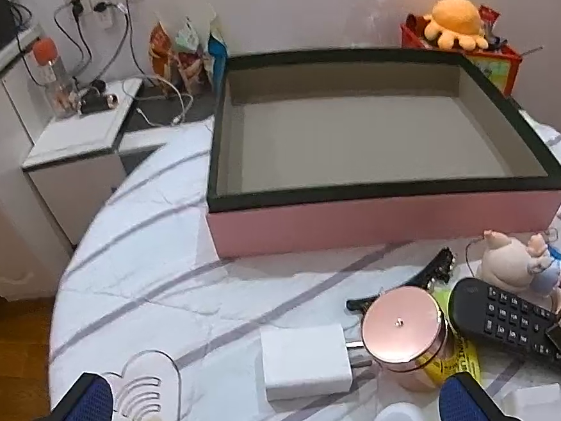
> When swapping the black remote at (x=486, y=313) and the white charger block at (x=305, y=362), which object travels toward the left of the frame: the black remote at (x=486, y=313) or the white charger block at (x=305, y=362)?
the black remote
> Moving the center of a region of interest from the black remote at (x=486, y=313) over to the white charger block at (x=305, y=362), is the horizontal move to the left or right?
left
